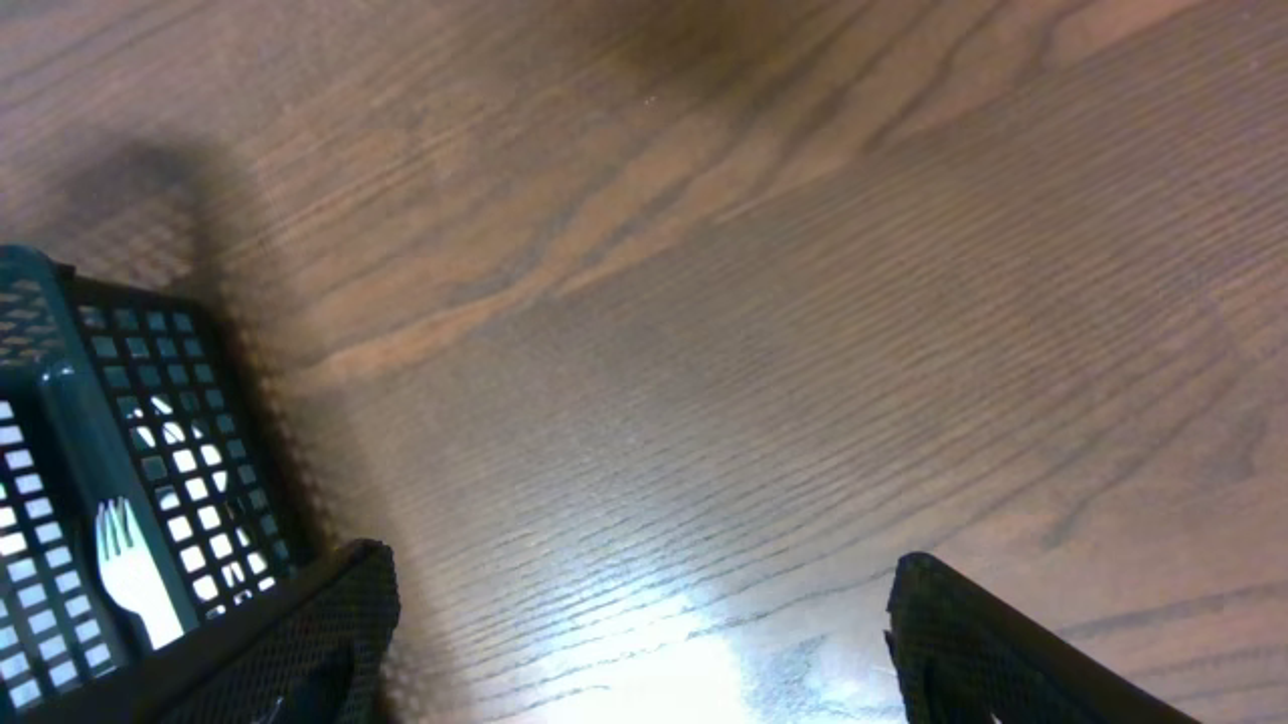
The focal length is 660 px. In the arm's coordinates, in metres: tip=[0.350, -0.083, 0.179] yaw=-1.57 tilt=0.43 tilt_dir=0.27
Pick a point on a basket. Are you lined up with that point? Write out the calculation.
Basket: at (127, 423)
Spot straight below the gripper: (693, 432)
Gap right in the image ~ -0.201 m
Gap up in the image ~ 0.009 m
Image right, in the arm's axes = (cos(yaw), sin(yaw)) = (cos(-1.57), sin(-1.57)) = (0.001, -1.000)
Image up, in the arm's axes = (-sin(yaw), cos(yaw)) = (1.000, 0.001)
Move = gap right * image right + gap up * image up = -0.201 * (0.001, -1.000) + 0.009 * (1.000, 0.001) = (0.009, 0.201) m
Goal = tip + move = (0.350, -0.083) + (0.009, 0.201) = (0.359, 0.118) m
Length of the move = sqrt(0.009**2 + 0.201**2) = 0.201 m
Lined up (within 0.02 m)? 0.201 >= 0.02, so no
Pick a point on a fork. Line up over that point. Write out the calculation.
Fork: at (127, 566)
Spot straight below the gripper: (693, 432)
Gap right in the image ~ -0.262 m
Gap up in the image ~ -0.066 m
Image right, in the arm's axes = (cos(yaw), sin(yaw)) = (cos(-1.57), sin(-1.57)) = (0.001, -1.000)
Image up, in the arm's axes = (-sin(yaw), cos(yaw)) = (1.000, 0.001)
Move = gap right * image right + gap up * image up = -0.262 * (0.001, -1.000) + (-0.066) * (1.000, 0.001) = (-0.066, 0.262) m
Goal = tip + move = (0.350, -0.083) + (-0.066, 0.262) = (0.284, 0.179) m
Length of the move = sqrt((-0.066)**2 + 0.262**2) = 0.270 m
Already lined up (within 0.02 m)? 0.270 >= 0.02, so no
